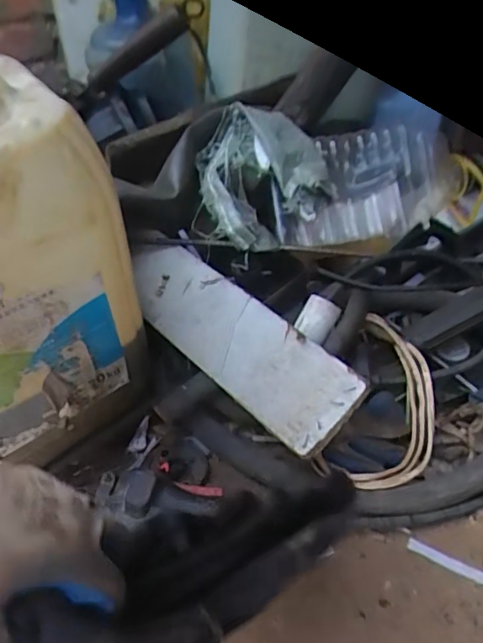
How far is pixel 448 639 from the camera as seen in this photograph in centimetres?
44.9

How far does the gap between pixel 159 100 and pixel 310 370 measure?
499 millimetres

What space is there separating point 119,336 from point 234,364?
12.3 cm

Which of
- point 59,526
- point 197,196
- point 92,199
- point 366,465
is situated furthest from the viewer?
point 197,196

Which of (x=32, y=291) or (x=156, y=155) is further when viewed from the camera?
(x=156, y=155)

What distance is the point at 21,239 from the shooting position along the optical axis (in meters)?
0.39

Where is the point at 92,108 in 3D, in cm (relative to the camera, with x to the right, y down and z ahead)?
(-19.7, -28.2, 68.7)

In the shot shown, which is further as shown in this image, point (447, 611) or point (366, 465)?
point (366, 465)

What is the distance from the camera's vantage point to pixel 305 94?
2.116ft

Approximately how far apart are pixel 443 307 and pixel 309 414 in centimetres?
23.6

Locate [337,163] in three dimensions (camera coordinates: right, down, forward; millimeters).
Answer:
(123, -201, 671)

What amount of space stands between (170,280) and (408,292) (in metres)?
0.28

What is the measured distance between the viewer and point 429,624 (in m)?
0.46

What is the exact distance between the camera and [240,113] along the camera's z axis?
0.59m

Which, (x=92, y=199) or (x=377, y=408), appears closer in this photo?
(x=92, y=199)

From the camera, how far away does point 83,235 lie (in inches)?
16.49

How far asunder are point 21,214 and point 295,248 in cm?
34.3

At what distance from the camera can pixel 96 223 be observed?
0.42 metres

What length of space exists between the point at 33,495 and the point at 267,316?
1.106 feet

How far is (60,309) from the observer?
17.78 inches

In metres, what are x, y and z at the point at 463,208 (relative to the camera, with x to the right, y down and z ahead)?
(0.286, -0.145, 0.682)

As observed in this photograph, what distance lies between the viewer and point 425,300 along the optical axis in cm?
61.9

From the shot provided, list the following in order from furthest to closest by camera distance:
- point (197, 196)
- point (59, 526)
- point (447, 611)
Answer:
1. point (197, 196)
2. point (447, 611)
3. point (59, 526)
